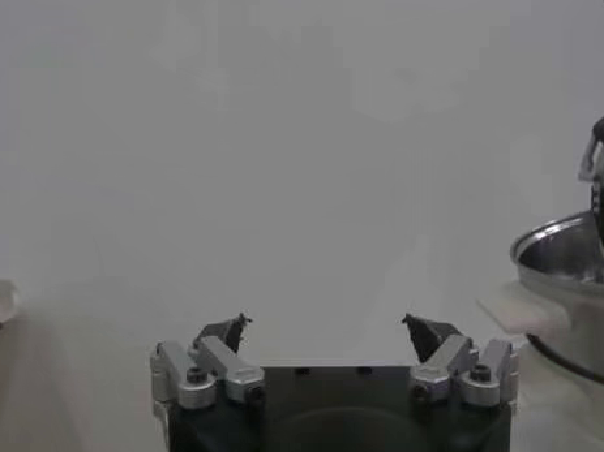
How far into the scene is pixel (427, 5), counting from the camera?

about 594 mm

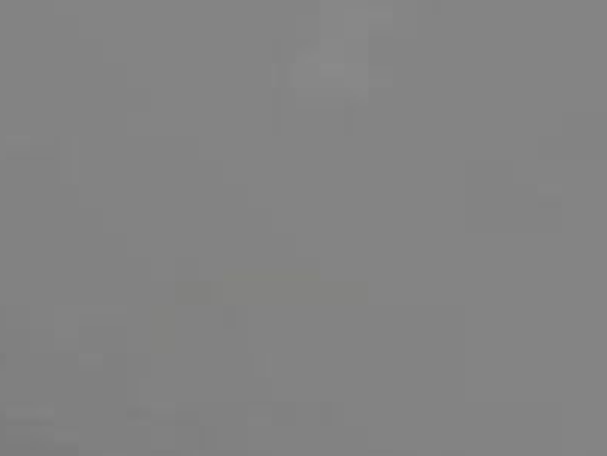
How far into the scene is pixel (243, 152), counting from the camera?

about 649 mm

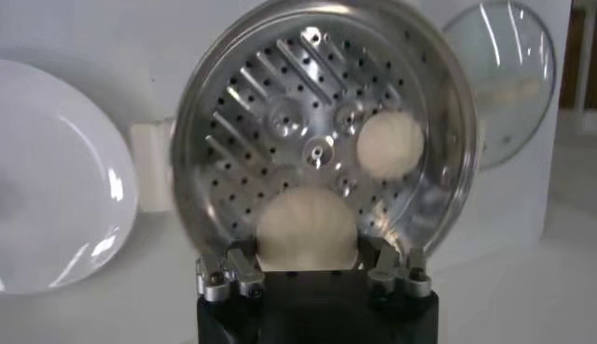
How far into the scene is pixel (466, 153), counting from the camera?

about 314 mm

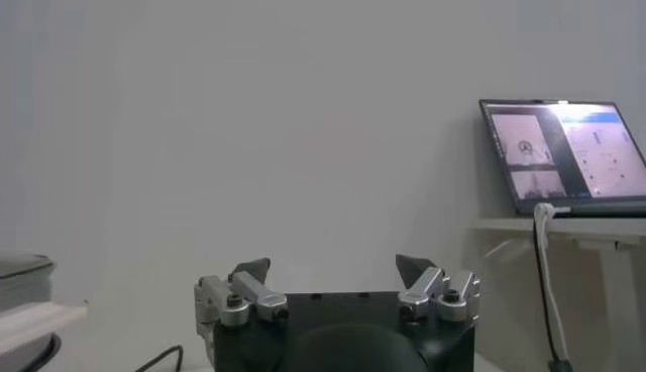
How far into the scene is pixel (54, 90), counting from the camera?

about 553 mm

